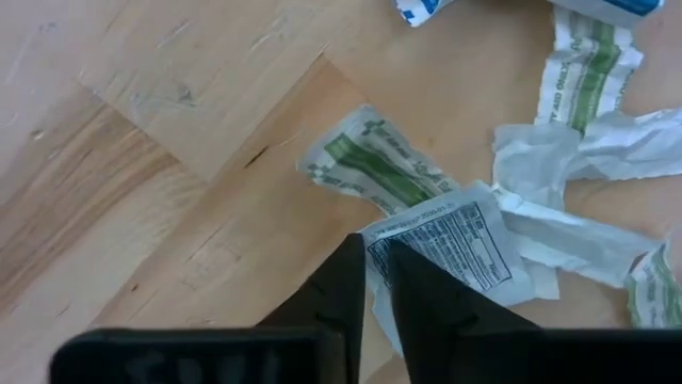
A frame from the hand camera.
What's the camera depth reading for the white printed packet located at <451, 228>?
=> About 88 millimeters.
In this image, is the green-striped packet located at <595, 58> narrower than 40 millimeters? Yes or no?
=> Yes.
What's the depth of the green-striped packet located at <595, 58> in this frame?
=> About 73 millimeters.
